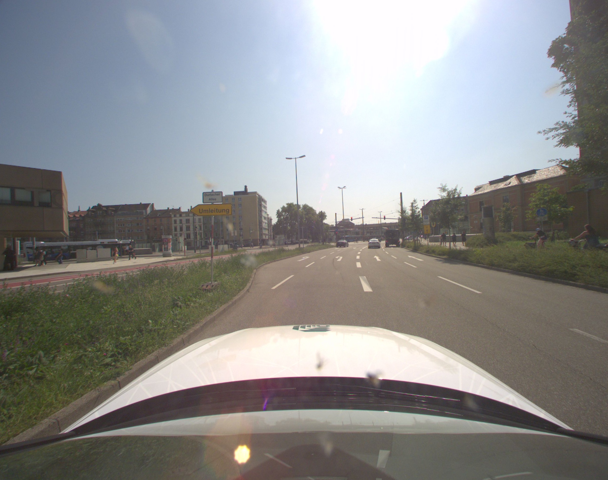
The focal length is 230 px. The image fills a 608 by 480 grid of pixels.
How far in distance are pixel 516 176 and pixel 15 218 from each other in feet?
248

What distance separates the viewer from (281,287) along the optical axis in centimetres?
742

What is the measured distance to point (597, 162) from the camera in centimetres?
600

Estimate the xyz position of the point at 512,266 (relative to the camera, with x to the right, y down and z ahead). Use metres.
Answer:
(8.34, 1.11, 9.29)

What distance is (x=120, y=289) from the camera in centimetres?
566

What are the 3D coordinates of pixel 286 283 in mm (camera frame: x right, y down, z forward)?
(-797, 1610, 8240)

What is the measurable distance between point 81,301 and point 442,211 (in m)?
18.6

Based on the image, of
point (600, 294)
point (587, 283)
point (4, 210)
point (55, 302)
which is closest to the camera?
point (55, 302)

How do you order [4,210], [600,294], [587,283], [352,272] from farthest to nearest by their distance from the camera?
[4,210] → [352,272] → [587,283] → [600,294]

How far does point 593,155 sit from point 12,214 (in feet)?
101

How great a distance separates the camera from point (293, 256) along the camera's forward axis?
71.7 feet

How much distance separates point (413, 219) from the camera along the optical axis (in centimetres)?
2854

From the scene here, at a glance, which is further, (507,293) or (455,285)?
(455,285)

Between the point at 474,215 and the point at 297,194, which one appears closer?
the point at 297,194

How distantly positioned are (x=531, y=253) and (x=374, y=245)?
26.5 m

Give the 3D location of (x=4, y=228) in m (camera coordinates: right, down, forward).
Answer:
(-21.41, -0.73, 16.03)

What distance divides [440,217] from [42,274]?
89.3 feet

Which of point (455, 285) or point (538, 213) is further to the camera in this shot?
point (538, 213)

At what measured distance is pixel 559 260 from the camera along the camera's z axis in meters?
7.65

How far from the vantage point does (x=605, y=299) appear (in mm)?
5294

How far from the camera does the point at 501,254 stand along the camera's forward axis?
34.3 ft

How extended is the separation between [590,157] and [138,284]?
43.7 feet

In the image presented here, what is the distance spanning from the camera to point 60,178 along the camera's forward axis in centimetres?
1800
